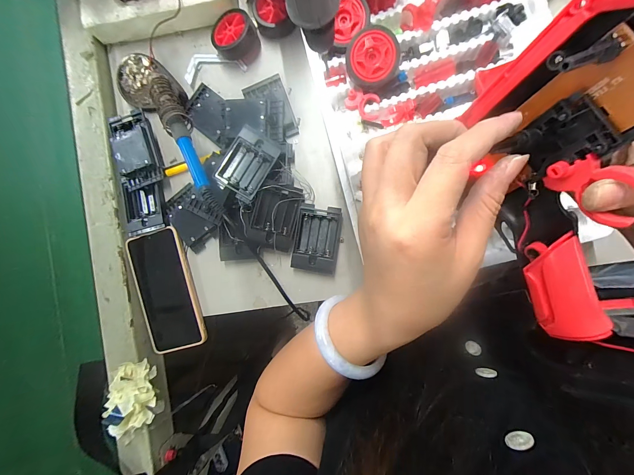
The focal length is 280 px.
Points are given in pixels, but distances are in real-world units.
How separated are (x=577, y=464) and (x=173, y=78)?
0.54m

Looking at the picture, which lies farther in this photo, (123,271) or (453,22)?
(123,271)

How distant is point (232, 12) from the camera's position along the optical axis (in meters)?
0.36

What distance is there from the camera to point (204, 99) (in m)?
0.38

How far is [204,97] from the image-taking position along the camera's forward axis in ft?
1.25

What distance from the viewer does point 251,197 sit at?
1.145 feet

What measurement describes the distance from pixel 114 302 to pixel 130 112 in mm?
262

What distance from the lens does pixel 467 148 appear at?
0.13 metres

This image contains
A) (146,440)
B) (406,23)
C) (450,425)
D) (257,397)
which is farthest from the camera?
(146,440)

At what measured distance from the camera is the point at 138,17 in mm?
364

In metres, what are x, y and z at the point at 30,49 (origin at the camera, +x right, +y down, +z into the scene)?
(-0.701, -0.460, 0.696)

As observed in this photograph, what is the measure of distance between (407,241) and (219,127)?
1.051 feet

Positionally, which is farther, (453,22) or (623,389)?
(453,22)

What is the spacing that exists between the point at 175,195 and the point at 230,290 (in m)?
0.15

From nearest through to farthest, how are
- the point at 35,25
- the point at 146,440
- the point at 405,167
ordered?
the point at 405,167
the point at 146,440
the point at 35,25

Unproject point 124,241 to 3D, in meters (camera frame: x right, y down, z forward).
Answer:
(-0.263, 0.006, 0.390)

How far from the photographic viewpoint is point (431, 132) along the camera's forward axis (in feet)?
0.48

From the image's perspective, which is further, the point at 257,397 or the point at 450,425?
the point at 257,397

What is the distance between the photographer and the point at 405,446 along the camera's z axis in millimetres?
176

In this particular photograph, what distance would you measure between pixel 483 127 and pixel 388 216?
0.202 feet

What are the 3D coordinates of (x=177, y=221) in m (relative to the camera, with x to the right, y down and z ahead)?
(-0.187, -0.022, 0.383)

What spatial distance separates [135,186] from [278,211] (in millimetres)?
206

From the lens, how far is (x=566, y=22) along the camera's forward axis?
0.421 feet
